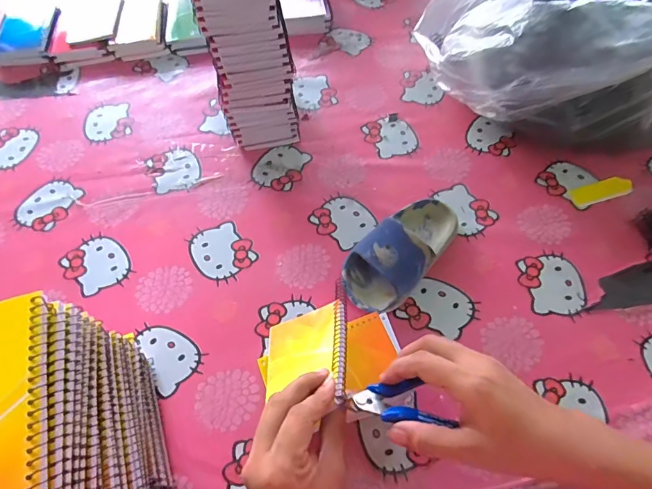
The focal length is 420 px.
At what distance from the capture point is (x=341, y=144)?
63.5 centimetres

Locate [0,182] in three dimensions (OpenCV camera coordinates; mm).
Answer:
(-468, -89, 609)

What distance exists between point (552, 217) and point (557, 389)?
228mm

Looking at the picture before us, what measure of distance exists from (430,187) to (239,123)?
281mm

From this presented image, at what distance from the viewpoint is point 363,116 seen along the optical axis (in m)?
0.66

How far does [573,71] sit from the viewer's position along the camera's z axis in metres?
0.51

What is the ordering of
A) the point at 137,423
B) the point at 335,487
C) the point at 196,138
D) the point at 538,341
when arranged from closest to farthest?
the point at 335,487
the point at 137,423
the point at 538,341
the point at 196,138

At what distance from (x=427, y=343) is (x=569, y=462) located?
11.3cm

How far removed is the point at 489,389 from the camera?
0.900 ft

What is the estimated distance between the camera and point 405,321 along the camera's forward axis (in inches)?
19.10

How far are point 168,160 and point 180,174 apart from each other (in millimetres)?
36

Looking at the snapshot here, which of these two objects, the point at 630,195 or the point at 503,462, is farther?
the point at 630,195

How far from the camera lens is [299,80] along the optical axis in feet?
2.31

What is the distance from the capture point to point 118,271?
1.738 feet

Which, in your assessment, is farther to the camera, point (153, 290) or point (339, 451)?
point (153, 290)

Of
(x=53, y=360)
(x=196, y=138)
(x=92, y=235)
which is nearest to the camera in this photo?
(x=53, y=360)

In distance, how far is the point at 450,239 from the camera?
524 millimetres

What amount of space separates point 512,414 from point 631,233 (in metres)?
0.40

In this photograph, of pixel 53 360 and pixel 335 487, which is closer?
pixel 53 360

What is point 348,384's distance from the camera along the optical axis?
1.302 ft

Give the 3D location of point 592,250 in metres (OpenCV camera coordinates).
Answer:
(0.334, 0.008, 0.525)

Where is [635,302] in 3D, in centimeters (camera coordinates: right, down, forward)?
(35.9, 6.7, 48.4)

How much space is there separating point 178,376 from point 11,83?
0.61 m
